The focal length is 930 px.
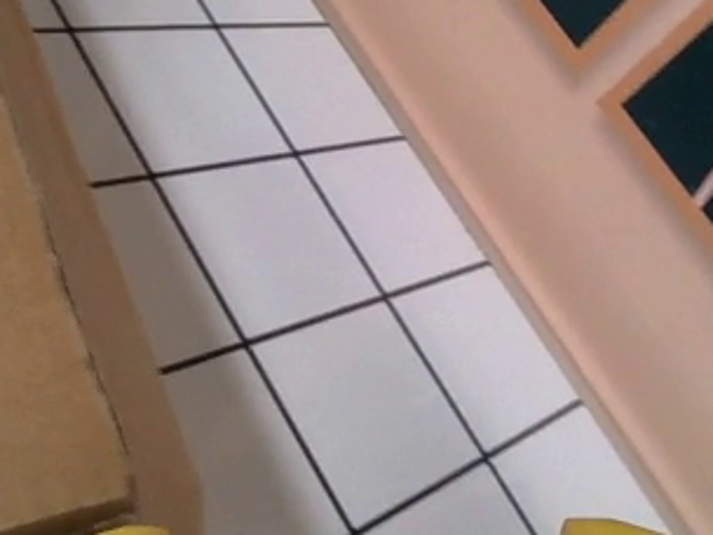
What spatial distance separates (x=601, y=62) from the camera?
0.545m

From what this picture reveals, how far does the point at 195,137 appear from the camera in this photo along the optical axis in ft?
1.633

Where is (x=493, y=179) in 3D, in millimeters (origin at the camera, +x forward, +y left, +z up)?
(611, -90, 58)

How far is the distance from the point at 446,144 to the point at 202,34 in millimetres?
179

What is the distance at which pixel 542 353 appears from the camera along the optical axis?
1.827 feet

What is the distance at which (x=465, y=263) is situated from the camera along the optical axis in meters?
0.564

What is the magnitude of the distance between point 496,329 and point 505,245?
75 millimetres

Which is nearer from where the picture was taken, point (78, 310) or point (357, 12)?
point (78, 310)

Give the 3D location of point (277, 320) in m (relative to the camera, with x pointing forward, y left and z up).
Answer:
(0.457, 0.039, -0.026)

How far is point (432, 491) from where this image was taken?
0.450 meters

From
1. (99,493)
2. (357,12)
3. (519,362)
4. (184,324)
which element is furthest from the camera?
(357,12)

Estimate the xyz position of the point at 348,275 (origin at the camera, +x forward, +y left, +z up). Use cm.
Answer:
(50.2, 0.5, -0.4)

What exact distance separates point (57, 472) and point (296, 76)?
0.425 metres

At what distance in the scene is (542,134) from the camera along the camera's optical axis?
0.581m

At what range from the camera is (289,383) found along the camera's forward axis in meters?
0.440

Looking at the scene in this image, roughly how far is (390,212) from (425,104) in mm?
115

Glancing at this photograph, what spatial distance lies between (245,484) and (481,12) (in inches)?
13.68

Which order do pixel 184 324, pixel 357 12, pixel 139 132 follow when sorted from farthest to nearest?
pixel 357 12 > pixel 139 132 > pixel 184 324

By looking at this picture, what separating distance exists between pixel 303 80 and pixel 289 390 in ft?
0.742

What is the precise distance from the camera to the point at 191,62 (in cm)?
53.0

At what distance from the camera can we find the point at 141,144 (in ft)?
1.551

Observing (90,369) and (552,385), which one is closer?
(90,369)

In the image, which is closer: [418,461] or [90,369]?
[90,369]
